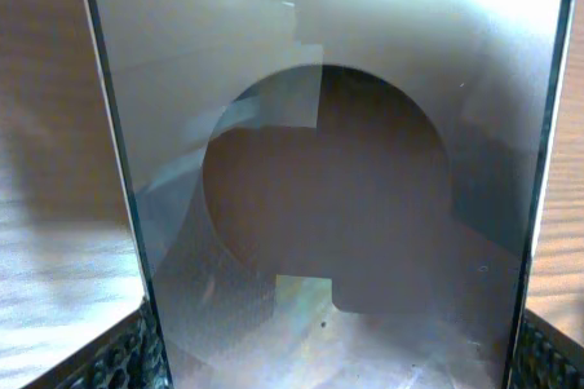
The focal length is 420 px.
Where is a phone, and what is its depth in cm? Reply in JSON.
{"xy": [332, 79], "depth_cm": 7.2}
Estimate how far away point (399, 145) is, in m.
0.075
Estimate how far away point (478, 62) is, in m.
0.070
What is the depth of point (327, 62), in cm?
7.1
